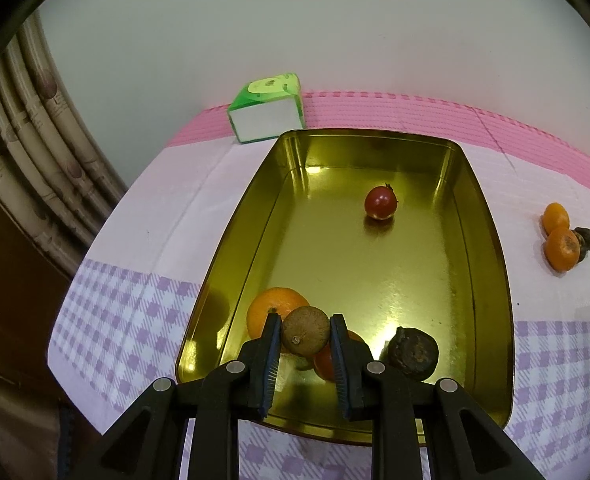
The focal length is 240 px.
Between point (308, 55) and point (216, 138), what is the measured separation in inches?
9.07

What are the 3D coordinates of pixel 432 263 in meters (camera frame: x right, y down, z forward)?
(0.107, 0.017, 0.167)

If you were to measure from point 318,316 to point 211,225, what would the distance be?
167 mm

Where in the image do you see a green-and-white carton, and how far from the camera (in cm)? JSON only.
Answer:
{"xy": [266, 107], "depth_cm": 28.7}

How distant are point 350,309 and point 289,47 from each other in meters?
0.451

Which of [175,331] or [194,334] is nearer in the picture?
[194,334]

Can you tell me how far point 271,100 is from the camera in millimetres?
279

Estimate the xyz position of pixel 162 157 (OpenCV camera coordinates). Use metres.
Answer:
(-0.240, -0.152, 0.378)

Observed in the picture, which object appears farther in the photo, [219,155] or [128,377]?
[219,155]

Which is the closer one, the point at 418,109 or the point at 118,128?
the point at 418,109

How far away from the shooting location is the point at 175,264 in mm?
214

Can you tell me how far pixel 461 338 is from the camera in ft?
0.419

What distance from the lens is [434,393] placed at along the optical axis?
0.191ft

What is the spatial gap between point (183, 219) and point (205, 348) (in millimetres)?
167

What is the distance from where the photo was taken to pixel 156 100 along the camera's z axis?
483 millimetres

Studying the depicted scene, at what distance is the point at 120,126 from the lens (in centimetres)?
56.4

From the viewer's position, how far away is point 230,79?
42.6 centimetres

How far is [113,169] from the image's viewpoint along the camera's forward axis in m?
0.740
